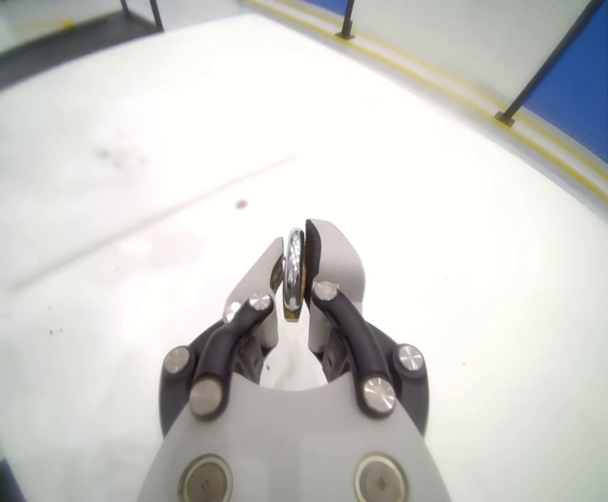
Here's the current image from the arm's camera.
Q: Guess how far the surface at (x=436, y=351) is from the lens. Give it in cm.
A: 17.9
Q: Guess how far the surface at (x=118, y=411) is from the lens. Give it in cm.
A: 14.1
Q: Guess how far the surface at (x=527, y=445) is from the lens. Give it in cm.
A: 14.8
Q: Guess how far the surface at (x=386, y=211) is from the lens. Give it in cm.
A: 24.1
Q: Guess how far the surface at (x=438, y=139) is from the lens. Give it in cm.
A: 30.9
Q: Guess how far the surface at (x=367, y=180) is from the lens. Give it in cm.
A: 26.0
